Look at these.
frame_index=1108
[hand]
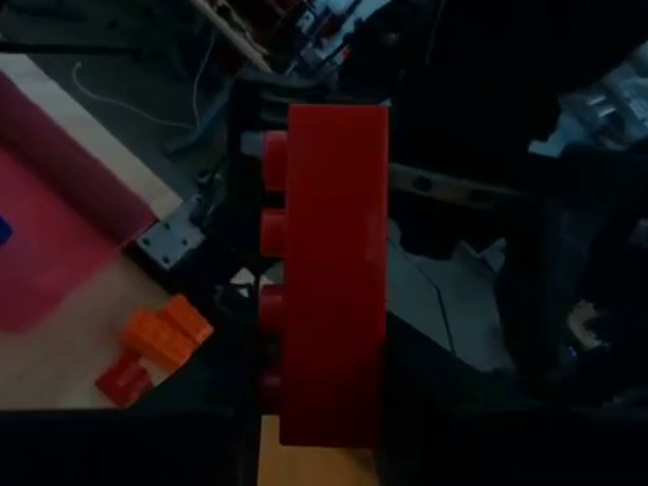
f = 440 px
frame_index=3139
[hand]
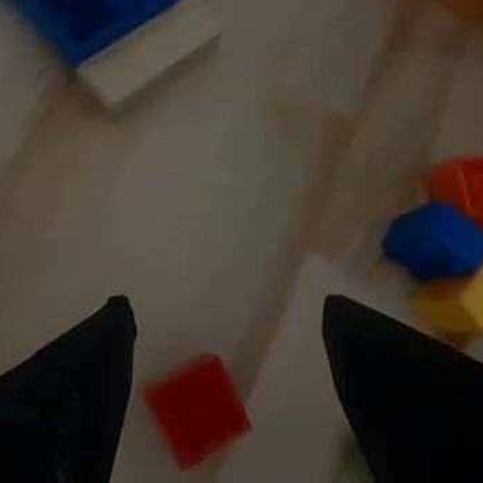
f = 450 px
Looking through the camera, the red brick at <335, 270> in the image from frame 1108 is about eight centimetres away.
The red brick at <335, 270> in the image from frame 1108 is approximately two centimetres in width.
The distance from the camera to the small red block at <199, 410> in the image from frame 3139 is seventeen centimetres.
